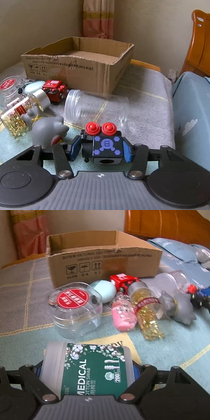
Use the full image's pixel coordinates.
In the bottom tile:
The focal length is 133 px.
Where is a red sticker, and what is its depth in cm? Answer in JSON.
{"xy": [73, 298], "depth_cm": 18.0}
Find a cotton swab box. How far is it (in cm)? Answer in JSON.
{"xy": [89, 367], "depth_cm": 11.1}
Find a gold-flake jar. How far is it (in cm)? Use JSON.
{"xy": [145, 312], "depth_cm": 17.0}
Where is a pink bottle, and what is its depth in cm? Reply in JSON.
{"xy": [123, 314], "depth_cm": 18.3}
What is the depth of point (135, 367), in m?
0.11
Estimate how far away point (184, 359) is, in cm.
15.6
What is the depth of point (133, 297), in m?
0.20
